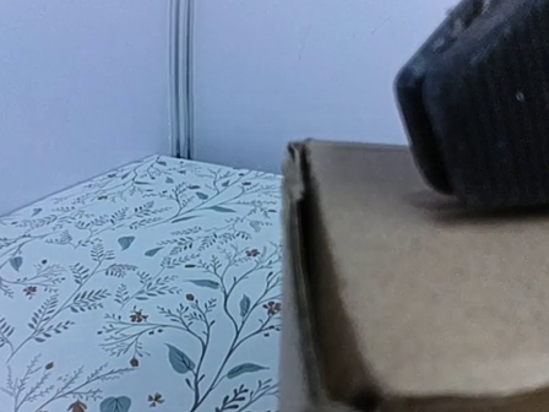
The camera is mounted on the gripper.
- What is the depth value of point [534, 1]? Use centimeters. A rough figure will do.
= 4
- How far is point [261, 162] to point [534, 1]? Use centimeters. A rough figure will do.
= 68
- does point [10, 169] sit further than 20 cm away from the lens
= Yes
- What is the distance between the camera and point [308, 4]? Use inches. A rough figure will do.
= 23
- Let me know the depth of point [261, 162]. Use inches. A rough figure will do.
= 28
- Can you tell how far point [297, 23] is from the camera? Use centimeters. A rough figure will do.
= 61
